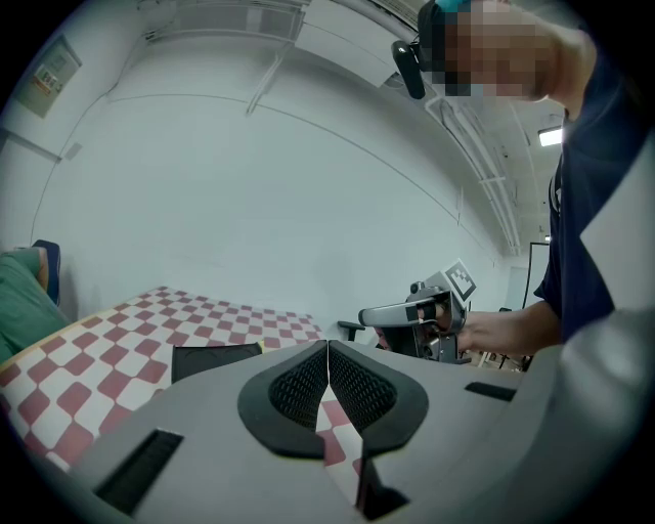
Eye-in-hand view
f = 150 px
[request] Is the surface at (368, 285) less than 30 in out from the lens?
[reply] no
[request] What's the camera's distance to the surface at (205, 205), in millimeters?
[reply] ~752 mm
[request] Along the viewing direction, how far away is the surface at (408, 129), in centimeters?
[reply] ~129.8 cm
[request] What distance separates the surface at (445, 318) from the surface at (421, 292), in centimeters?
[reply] ~5.5 cm
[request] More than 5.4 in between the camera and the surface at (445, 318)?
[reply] yes
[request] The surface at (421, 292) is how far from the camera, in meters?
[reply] ~0.218 m
